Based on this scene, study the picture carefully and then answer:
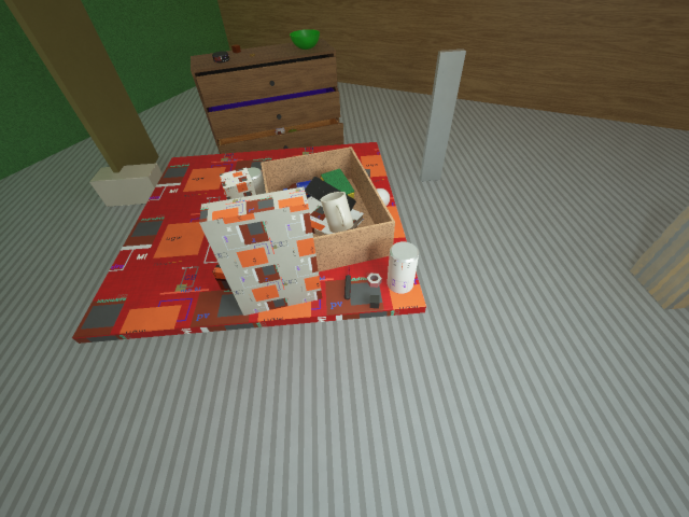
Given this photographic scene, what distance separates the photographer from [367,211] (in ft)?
3.383

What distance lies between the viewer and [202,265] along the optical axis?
904mm

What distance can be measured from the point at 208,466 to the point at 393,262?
107.8cm

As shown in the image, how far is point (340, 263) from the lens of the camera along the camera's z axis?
0.869 meters

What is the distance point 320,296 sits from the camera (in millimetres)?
801

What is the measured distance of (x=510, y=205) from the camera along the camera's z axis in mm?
2161

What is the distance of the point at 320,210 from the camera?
39.69 inches

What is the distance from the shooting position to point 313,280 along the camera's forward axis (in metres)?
0.752

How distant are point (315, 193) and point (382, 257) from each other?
275mm

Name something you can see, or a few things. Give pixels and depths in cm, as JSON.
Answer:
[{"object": "can", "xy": [402, 267], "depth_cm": 73.6}, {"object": "box", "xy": [265, 249], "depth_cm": 65.0}, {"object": "mug", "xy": [337, 211], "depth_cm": 86.4}]

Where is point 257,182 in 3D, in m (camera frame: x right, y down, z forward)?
(-0.263, -0.230, 0.991)

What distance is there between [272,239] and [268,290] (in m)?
0.153

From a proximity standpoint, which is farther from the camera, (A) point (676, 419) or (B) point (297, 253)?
(A) point (676, 419)

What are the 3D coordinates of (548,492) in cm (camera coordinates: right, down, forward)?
(69.2, 79.5, 110.7)

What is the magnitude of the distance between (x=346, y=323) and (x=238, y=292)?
0.937 m

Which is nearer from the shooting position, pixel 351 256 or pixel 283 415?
pixel 351 256

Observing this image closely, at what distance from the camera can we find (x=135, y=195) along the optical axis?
228.2cm

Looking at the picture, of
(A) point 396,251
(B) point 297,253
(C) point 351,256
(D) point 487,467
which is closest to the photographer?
(B) point 297,253
